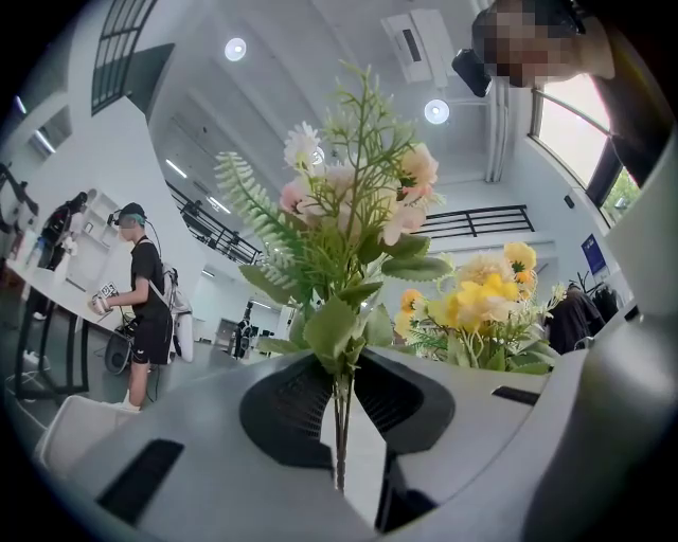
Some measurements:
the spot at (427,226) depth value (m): 3.15
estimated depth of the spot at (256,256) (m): 5.33
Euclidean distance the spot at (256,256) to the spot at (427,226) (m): 5.34
